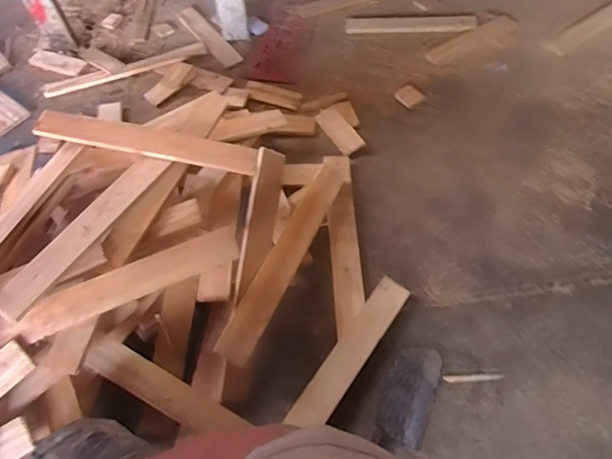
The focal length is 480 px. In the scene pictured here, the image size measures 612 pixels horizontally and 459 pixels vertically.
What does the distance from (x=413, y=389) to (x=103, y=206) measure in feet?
2.329

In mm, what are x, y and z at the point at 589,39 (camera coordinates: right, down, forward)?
(822, -552, 1420)

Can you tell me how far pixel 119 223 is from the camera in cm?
95.5

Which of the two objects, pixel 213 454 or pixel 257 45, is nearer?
pixel 213 454

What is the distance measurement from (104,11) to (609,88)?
1658mm

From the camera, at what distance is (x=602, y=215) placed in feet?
3.648

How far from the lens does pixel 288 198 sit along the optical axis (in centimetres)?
114.4

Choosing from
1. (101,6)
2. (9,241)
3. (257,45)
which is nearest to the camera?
(9,241)

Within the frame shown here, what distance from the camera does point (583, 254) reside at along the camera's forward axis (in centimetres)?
106.7

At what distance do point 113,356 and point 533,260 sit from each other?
0.895 meters

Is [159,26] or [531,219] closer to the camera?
[531,219]

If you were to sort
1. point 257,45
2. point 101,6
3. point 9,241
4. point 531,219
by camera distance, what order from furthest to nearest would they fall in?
point 101,6, point 257,45, point 531,219, point 9,241

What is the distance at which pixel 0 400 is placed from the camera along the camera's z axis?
2.842 feet

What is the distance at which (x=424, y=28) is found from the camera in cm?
150.4

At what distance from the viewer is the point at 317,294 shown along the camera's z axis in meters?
1.006

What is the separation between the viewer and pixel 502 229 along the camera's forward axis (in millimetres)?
1112

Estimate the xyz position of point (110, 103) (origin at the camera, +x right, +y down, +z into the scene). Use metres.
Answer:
(-0.590, -0.381, 1.426)

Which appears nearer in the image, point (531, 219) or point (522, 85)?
point (531, 219)

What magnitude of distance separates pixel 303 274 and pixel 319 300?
7.2cm

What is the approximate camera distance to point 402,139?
1.286m

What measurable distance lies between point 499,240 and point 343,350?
446mm

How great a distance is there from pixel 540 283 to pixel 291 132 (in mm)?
682

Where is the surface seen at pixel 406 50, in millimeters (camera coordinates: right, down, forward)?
(301, -539, 1454)
